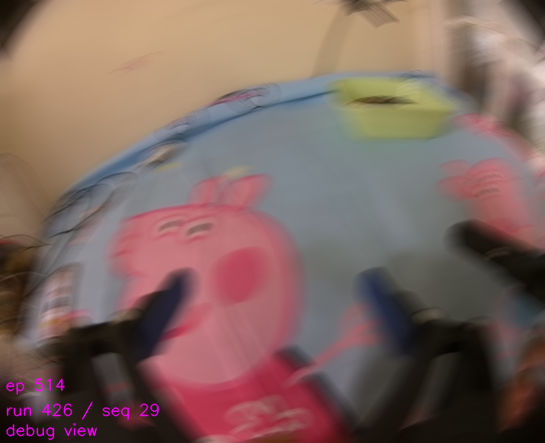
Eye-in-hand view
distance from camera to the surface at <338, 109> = 32.5 centimetres
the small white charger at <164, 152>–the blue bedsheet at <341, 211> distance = 33.7 centimetres
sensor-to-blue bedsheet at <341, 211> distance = 17.8 centimetres
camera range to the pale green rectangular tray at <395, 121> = 20.8 centimetres
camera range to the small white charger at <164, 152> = 34.8 centimetres
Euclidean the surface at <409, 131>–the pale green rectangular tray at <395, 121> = 3.0 centimetres
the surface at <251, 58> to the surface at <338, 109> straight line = 20.8 centimetres
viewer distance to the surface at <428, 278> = 11.9 centimetres
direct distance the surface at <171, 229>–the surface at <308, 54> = 43.5 centimetres
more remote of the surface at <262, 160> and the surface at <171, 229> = the surface at <262, 160>
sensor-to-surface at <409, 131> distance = 21.7 centimetres
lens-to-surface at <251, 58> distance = 34.0 centimetres
